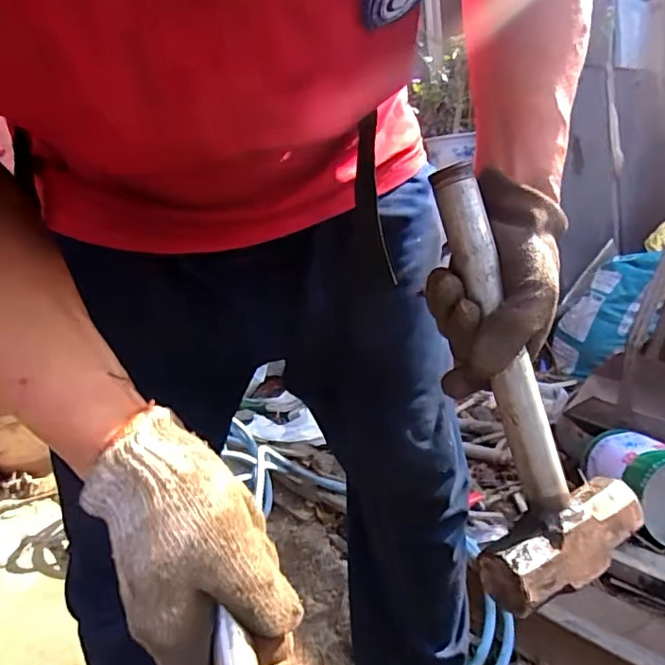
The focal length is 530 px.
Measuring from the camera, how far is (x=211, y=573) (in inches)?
9.66

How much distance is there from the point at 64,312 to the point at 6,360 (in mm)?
43

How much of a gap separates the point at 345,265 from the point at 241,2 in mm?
376

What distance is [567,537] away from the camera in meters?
0.387

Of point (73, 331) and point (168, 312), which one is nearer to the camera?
point (73, 331)

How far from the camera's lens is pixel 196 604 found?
248mm

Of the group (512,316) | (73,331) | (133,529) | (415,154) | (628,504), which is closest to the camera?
(133,529)

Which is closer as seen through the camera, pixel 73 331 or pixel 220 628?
pixel 220 628

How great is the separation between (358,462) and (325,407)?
0.225ft

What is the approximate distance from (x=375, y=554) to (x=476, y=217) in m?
0.443

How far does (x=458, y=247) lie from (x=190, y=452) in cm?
24.0

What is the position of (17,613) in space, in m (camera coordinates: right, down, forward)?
(-0.612, 0.546, 1.035)

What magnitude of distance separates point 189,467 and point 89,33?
189 mm

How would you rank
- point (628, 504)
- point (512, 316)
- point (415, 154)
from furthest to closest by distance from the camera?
point (415, 154) → point (628, 504) → point (512, 316)

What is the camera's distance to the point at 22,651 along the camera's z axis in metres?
0.937

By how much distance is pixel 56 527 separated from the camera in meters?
1.259

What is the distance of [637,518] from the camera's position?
0.420 metres

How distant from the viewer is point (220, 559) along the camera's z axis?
0.808 ft

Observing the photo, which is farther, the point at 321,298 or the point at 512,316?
the point at 321,298

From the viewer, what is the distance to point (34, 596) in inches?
41.89

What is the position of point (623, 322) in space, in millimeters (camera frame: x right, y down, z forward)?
(817, -28, 1493)

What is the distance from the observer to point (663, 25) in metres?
2.286

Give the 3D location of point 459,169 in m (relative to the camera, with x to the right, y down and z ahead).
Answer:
(0.091, -0.117, 0.383)
